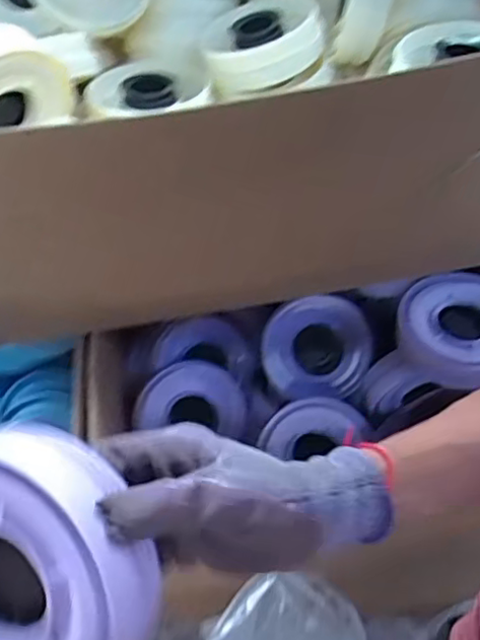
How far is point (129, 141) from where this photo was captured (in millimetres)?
532

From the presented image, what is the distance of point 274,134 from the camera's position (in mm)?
545

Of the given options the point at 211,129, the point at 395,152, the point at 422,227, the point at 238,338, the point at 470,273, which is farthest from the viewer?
the point at 238,338

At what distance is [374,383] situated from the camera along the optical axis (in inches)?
30.65

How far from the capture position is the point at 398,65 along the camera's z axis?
71.9cm

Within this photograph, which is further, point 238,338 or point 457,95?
point 238,338

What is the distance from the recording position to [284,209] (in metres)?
0.61

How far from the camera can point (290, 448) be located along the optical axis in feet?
2.48

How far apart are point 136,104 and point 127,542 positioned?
0.53 m

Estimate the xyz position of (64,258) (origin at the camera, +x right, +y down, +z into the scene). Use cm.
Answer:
(-15.6, -5.4, 60.9)

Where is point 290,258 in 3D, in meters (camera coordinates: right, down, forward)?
(0.050, -0.060, 0.659)

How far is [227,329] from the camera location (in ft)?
2.91

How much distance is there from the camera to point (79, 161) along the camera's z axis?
1.776ft

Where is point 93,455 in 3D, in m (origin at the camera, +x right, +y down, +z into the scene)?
(-0.068, 0.063, 0.312)

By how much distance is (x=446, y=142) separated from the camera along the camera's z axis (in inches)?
23.18

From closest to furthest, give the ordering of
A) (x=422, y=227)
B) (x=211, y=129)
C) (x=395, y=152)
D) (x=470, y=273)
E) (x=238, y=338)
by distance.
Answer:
(x=211, y=129), (x=395, y=152), (x=422, y=227), (x=470, y=273), (x=238, y=338)

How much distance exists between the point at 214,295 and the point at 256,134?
0.19 m

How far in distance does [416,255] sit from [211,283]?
0.21 meters

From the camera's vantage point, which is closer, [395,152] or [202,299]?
[395,152]

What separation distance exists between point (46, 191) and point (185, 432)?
30.5 cm

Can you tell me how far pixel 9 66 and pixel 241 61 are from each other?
0.24m

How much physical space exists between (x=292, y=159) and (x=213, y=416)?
14.95 inches

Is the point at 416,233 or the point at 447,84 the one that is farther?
the point at 416,233
